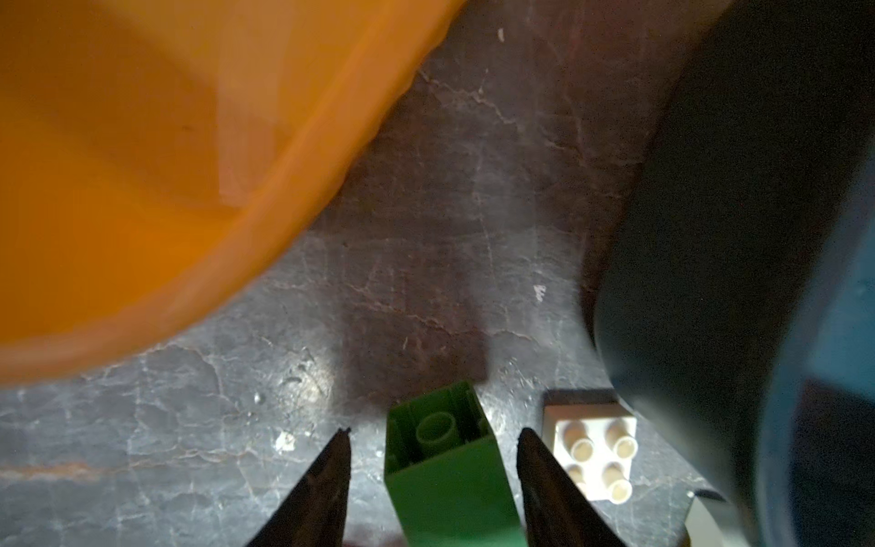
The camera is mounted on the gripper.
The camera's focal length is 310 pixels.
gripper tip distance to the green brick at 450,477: 0.4 inches.
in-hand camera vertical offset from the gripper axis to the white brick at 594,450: 0.6 inches down.
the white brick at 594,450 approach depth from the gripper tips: 0.3 inches.
